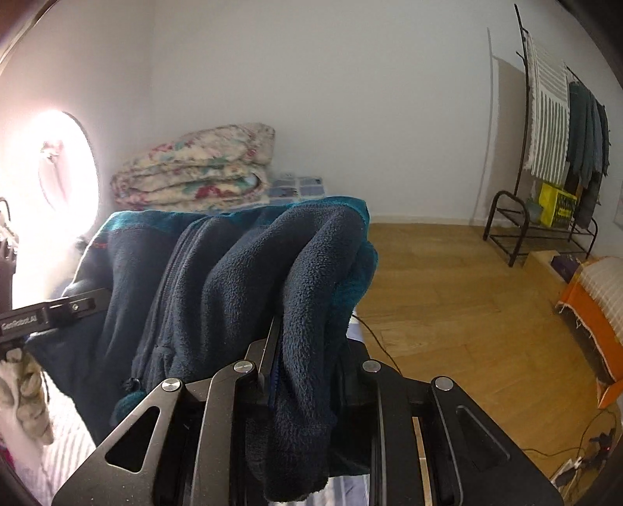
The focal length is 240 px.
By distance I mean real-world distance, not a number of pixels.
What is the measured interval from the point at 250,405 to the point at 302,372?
2.2cm

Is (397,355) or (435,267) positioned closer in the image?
(397,355)

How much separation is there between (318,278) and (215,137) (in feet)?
2.939

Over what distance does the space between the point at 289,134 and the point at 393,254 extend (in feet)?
2.964

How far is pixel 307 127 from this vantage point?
4.101ft

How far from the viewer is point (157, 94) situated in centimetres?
101.5

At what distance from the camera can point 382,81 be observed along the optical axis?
42.88 inches

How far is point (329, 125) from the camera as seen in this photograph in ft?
4.098

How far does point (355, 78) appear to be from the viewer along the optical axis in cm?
108.6

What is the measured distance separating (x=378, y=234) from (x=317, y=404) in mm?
1345

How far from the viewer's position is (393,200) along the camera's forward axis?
150.8cm

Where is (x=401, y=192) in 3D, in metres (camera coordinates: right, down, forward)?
(0.640, -0.456, 1.480)

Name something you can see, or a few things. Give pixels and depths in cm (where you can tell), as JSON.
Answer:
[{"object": "black clothes rack", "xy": [523, 123]}, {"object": "zipper", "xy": [171, 280]}, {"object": "ring light", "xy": [66, 171]}, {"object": "folded floral quilt", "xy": [198, 171], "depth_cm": 79.1}]

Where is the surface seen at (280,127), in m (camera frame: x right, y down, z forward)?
(-0.155, -0.781, 1.240)

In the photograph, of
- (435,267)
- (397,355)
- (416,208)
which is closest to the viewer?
(397,355)

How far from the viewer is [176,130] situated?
117.1 cm

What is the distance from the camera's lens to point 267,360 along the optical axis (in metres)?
0.080

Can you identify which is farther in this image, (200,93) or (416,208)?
(416,208)
